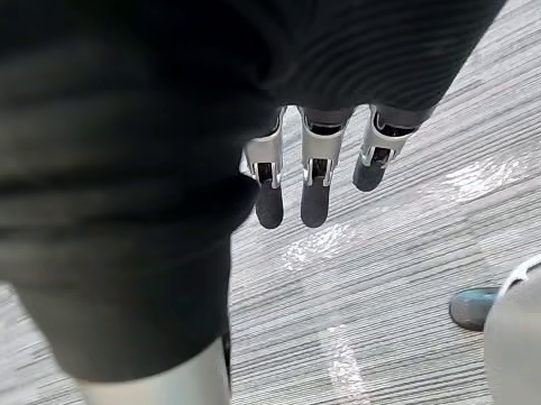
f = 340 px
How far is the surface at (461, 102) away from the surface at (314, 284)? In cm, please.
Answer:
41.0 centimetres.
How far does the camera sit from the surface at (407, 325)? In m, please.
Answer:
0.538 metres.
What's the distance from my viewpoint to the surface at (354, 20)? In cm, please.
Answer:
5.5 centimetres.
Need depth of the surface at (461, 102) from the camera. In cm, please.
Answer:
57.9 centimetres.
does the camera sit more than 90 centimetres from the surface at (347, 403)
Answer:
No.
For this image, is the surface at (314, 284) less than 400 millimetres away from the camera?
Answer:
No.
